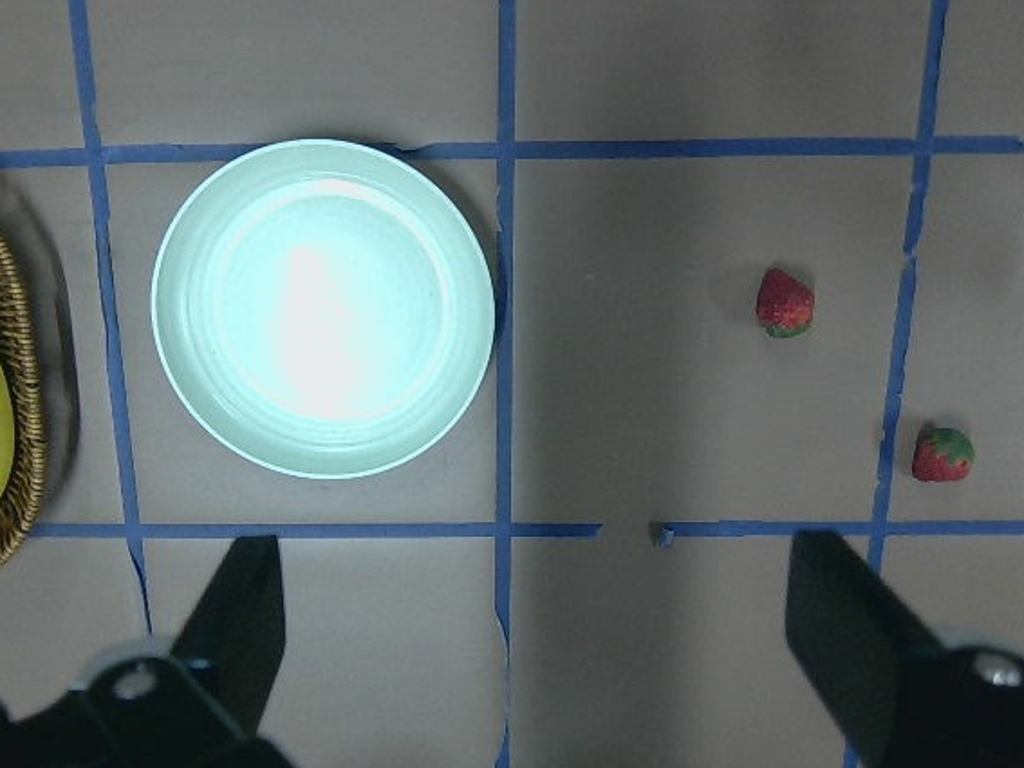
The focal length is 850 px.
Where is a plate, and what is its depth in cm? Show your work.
Pixel: (324, 300)
Edges: (152, 309), (493, 309)
Size in pixels = 493 - 152 = 341 px
Real size ≈ 19.6 cm
Distance = focal length * real size / size in pixels = 850 * 19.6 / 341 = 48.9 cm
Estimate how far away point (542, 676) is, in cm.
56.1
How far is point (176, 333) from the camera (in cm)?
49.1
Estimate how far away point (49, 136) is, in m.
0.48
